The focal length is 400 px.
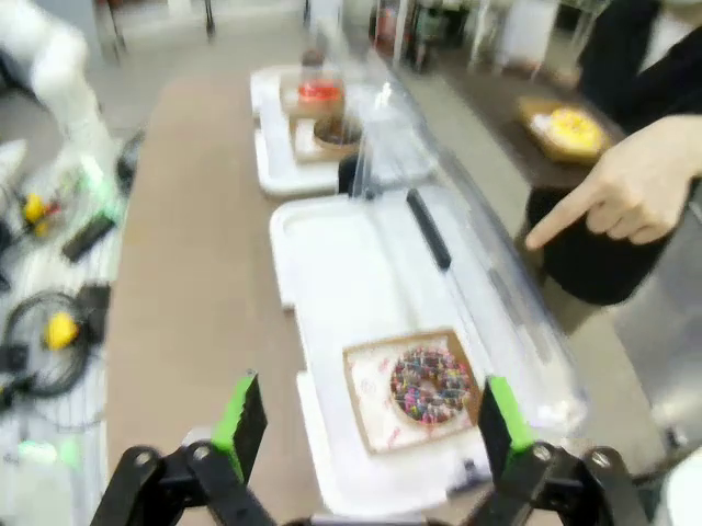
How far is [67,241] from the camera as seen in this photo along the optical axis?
28.74 inches

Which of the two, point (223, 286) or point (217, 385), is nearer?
point (217, 385)

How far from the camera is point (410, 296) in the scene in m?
0.537

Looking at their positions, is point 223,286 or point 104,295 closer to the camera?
point 223,286

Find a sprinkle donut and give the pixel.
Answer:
(430, 382)

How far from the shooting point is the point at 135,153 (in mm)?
881

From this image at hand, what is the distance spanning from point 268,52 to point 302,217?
2957mm

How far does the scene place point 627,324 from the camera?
1573 mm

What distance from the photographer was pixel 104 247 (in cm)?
74.8

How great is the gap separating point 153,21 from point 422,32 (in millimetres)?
2717

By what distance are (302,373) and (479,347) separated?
230 millimetres

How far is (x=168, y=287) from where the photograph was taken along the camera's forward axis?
0.530 metres

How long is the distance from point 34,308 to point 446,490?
0.809m

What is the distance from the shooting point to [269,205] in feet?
2.080

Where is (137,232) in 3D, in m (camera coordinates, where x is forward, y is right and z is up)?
(0.588, -0.352, 0.065)

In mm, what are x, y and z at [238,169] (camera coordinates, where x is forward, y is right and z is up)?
(689, -207, 188)

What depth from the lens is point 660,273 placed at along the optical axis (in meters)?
1.772

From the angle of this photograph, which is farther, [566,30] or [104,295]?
[566,30]
